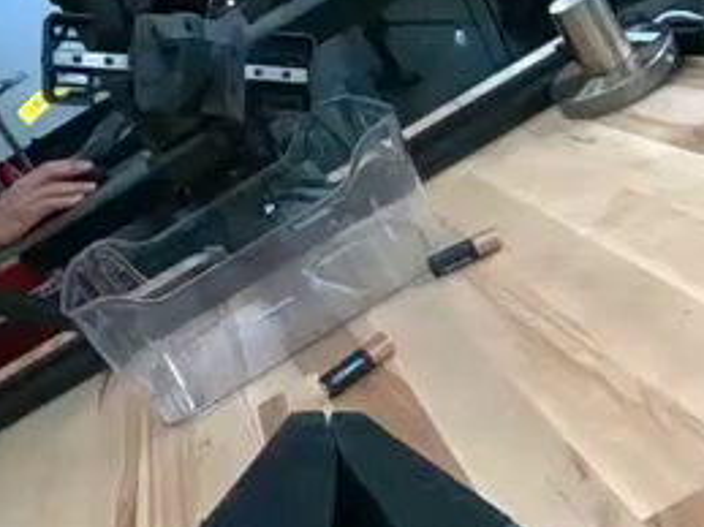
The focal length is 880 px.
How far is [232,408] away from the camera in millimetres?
568

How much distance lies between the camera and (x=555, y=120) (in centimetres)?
73.8

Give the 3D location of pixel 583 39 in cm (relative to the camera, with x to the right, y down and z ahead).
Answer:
(17.1, -16.9, 70.2)

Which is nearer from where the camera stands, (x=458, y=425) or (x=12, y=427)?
(x=458, y=425)

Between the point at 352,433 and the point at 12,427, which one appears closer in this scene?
the point at 352,433

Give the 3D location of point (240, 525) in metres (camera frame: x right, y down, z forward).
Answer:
(-0.009, 0.022, 0.073)

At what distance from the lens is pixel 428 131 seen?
31.39 inches

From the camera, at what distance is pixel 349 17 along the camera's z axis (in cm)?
121.0

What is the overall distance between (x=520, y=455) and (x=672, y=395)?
0.07 meters

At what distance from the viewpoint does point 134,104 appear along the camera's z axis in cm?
55.1

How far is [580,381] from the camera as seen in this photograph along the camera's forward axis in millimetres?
423

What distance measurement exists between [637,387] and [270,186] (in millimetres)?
314

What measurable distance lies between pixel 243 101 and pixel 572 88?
0.932 ft

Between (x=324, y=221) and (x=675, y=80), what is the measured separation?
0.30m

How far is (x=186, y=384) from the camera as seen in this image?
1.886 feet

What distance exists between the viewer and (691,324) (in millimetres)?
421

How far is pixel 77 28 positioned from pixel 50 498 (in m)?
0.32

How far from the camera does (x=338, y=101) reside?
630 mm

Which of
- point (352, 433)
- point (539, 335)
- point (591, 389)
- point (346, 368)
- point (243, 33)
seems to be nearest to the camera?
point (352, 433)

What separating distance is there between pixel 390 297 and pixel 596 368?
0.20 m

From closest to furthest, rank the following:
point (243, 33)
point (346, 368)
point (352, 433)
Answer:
point (352, 433), point (346, 368), point (243, 33)

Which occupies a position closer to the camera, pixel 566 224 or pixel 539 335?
pixel 539 335

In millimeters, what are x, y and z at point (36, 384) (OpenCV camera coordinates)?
(-283, 108, 762)
